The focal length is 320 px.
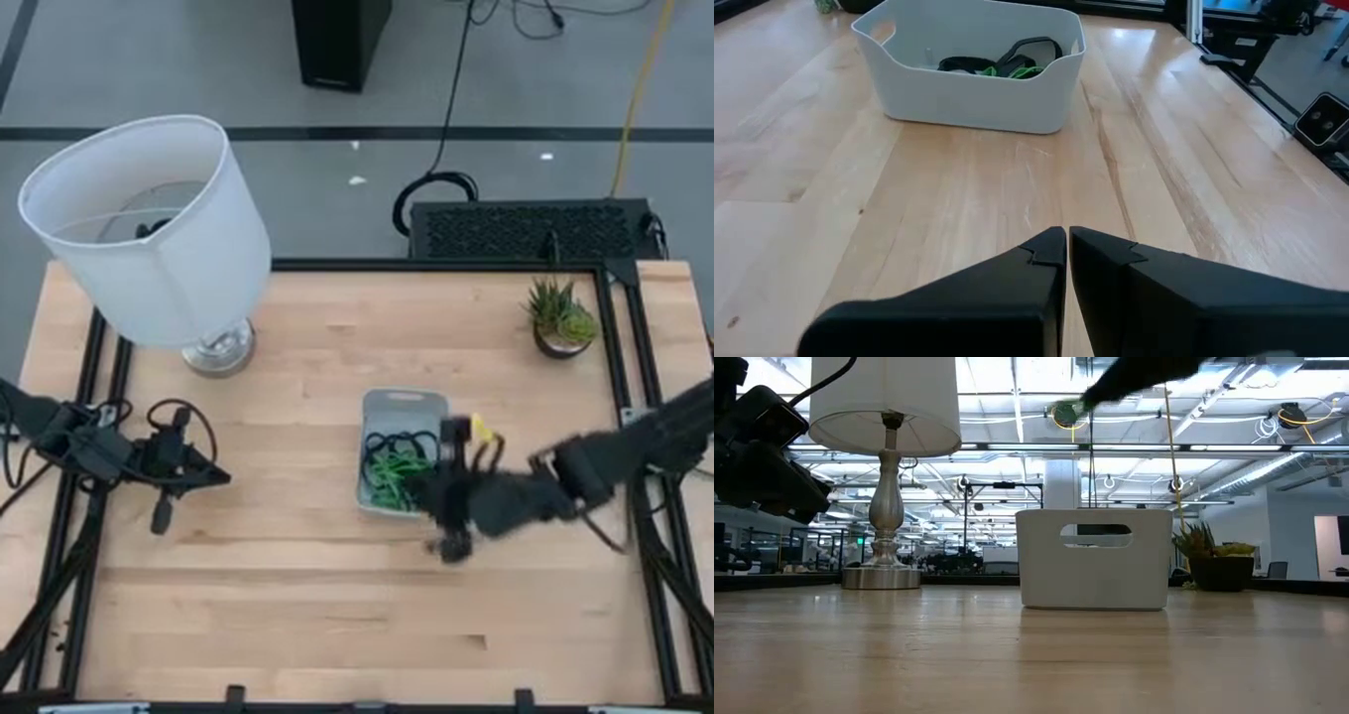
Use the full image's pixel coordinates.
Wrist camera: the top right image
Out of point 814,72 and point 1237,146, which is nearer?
point 1237,146

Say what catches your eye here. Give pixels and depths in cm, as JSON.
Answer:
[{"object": "bin", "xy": [973, 99], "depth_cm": 28.4}]

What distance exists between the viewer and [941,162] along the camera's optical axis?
271 millimetres

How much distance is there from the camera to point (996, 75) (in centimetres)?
36.8

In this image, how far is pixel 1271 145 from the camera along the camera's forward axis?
0.34 m

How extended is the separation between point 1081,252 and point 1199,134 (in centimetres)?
31.2

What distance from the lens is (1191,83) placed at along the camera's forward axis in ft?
1.44

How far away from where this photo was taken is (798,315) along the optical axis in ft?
0.56

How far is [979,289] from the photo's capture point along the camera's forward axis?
52 mm

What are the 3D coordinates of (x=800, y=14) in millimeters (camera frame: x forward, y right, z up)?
(482, -354, 254)

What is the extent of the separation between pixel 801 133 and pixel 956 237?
7.23 inches

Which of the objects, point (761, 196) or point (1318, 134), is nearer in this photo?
point (761, 196)

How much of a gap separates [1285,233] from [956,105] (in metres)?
0.29

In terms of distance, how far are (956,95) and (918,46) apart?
0.451ft

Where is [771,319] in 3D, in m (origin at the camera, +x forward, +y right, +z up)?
(0.167, -0.138, -0.073)

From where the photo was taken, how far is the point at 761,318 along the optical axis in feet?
0.55

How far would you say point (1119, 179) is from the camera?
0.28 metres

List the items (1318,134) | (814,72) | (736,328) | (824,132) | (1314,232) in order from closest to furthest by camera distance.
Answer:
1. (736,328)
2. (1314,232)
3. (824,132)
4. (1318,134)
5. (814,72)
